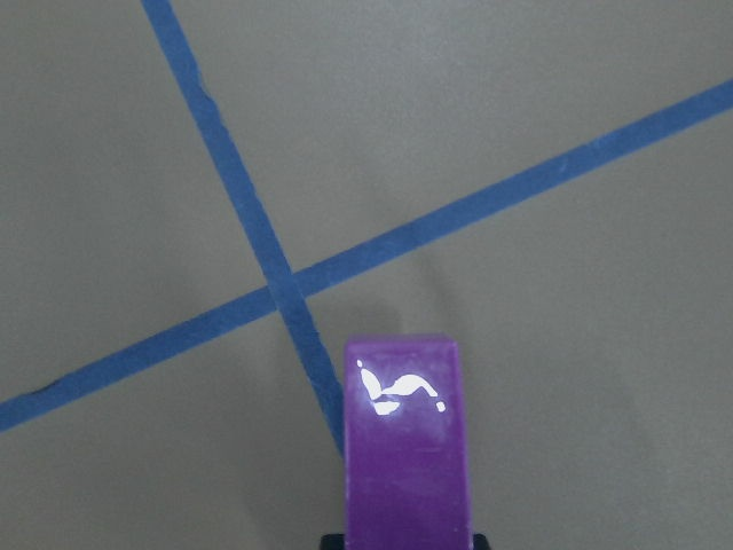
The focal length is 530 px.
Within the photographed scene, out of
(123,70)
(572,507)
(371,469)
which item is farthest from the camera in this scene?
(123,70)

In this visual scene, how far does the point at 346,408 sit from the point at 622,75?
15.7 cm

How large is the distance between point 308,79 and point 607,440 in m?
0.17

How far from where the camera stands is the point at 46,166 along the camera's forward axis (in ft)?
0.67

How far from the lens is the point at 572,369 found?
18.8 centimetres

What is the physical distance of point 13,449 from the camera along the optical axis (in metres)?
0.20

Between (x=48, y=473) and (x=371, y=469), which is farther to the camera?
(x=48, y=473)

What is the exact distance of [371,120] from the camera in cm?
19.9

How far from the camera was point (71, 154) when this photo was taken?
0.20 metres

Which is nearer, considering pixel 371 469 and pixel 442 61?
pixel 371 469

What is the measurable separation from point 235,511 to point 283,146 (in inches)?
5.28

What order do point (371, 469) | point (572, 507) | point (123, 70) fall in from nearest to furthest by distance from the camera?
point (371, 469) < point (572, 507) < point (123, 70)

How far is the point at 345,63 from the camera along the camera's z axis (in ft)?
0.66

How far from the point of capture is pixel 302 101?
201mm

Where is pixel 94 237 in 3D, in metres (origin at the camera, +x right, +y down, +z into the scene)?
(-0.103, -0.015, 0.200)

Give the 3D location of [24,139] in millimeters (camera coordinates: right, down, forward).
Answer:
(-132, -54, 205)

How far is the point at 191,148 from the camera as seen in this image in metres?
0.20

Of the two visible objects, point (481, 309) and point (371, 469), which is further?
point (481, 309)

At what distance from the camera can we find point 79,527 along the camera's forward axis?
193 mm

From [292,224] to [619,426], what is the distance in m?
0.14

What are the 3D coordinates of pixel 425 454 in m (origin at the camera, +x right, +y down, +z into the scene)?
(0.016, 0.047, 0.143)

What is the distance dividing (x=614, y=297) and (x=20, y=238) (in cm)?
22.1

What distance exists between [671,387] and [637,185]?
0.239 feet
